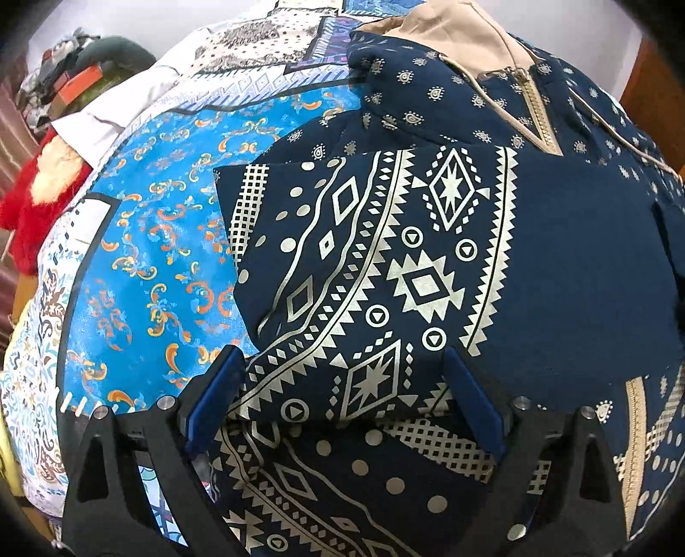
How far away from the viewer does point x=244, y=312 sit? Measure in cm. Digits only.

12.4

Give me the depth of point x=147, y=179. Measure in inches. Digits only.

5.8

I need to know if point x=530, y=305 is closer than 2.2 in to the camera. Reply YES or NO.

NO

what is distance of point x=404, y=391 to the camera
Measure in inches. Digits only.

3.7

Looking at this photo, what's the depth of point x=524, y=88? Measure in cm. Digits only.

12.6

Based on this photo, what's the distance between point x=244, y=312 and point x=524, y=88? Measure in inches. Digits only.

9.8

